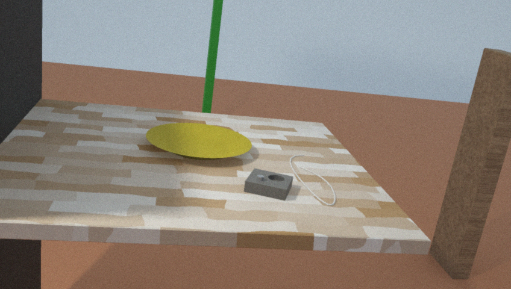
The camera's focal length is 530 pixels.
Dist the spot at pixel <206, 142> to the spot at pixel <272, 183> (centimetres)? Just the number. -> 28.7
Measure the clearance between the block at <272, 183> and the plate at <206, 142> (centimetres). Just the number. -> 6.9
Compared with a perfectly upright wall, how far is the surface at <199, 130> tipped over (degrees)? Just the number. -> 67
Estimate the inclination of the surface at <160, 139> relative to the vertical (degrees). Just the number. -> 68
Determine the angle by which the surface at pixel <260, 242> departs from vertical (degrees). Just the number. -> 0
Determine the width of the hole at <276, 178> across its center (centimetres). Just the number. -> 3.3
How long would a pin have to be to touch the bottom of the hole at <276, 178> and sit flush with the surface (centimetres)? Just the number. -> 1.0
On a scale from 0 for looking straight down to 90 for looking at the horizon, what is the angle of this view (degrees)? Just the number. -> 72
